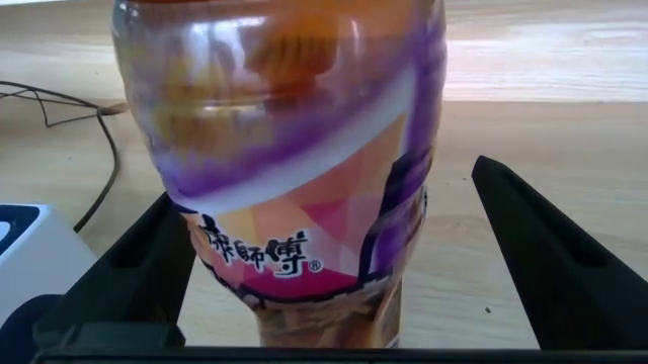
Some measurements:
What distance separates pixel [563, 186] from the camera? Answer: 0.254m.
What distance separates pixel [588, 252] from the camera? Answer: 0.076m.
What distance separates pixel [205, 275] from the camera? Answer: 0.230m.
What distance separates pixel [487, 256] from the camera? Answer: 0.212m.
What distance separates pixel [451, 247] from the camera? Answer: 0.222m.
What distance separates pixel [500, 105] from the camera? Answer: 0.364m.
